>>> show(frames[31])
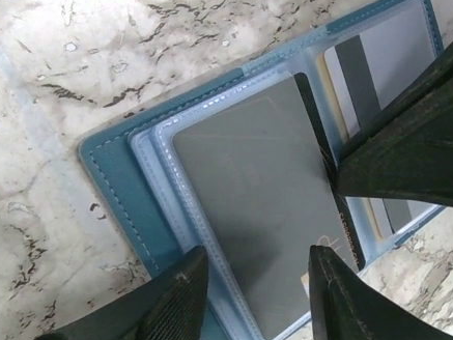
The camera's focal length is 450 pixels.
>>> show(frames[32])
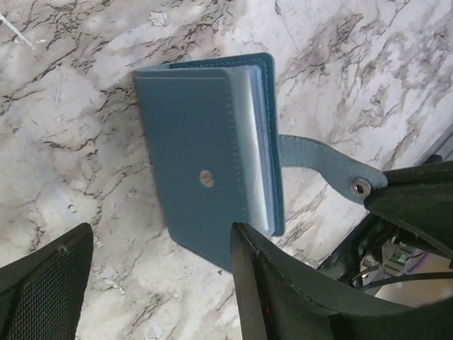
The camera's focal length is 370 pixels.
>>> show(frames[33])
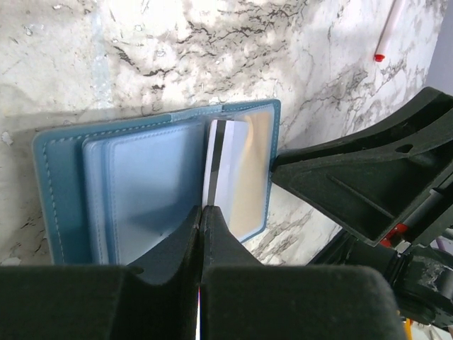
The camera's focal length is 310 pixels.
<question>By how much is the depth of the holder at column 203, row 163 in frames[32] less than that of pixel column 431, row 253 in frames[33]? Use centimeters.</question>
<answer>19.1</answer>
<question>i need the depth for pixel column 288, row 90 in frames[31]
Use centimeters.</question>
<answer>16.3</answer>
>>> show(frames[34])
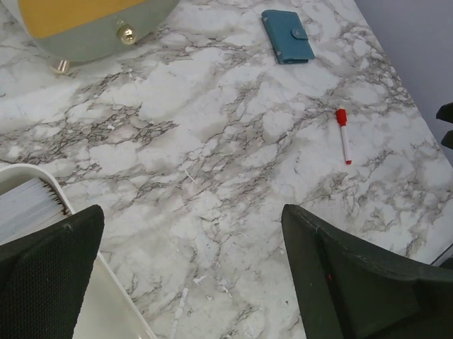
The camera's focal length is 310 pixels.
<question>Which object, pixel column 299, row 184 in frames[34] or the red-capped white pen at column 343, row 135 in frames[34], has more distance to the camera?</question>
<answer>red-capped white pen at column 343, row 135 in frames[34]</answer>
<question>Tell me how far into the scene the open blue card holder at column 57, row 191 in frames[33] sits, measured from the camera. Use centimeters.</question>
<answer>10.9</answer>
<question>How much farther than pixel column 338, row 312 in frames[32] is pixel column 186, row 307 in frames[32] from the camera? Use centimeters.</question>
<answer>20.8</answer>
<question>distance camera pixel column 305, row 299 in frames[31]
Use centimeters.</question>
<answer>17.6</answer>
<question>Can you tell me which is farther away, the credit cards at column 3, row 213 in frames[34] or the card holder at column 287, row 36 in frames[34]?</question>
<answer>card holder</answer>
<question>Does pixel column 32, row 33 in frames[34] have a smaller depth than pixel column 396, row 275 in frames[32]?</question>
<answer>Yes</answer>
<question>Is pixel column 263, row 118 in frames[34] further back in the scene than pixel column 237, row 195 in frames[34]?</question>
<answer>Yes</answer>
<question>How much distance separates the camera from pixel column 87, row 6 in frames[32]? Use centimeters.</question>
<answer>17.6</answer>
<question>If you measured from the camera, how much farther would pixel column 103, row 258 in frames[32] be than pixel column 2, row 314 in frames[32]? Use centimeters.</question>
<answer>14.5</answer>
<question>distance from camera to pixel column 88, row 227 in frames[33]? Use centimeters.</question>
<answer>12.2</answer>
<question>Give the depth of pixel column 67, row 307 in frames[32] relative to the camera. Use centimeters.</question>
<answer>10.7</answer>
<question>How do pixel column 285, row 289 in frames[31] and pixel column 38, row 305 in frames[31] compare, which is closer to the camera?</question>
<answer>pixel column 38, row 305 in frames[31]</answer>
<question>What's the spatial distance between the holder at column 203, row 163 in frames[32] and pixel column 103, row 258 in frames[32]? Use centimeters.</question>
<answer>8.8</answer>
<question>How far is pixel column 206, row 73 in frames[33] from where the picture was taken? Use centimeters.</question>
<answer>15.8</answer>
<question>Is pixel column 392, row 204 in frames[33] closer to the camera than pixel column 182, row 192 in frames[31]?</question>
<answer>No</answer>
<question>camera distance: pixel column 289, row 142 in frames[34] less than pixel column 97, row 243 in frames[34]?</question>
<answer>No</answer>
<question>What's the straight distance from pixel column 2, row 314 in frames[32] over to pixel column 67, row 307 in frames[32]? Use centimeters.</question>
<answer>4.4</answer>
